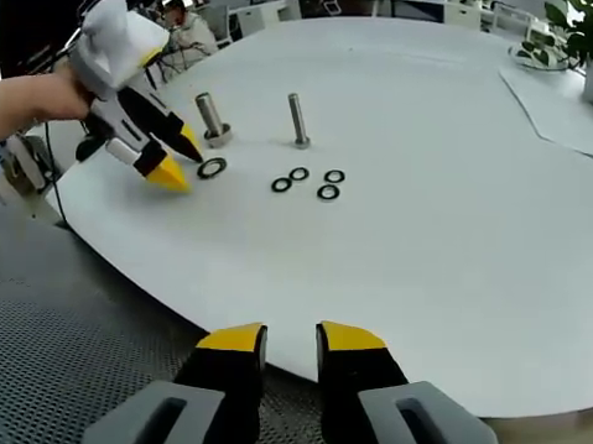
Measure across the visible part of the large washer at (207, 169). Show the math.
Physical size ≈ 3.5 cm
Endpoints: (198, 176), (224, 160)
Size in pixels = √((224 - 198)² + (176 - 160)²) = 31 px
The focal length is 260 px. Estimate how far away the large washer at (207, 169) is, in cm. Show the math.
Distance from the camera = focal length · physical size / size in pixels = 260 · 3.5 / 31 = 29.4 cm
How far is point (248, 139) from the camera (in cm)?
31.2
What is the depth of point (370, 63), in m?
0.42
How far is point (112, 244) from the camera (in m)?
0.24
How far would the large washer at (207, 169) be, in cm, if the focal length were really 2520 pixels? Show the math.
Distance from the camera = focal length · physical size / size in pixels = 2520 · 3.5 / 31 = 284.5 cm
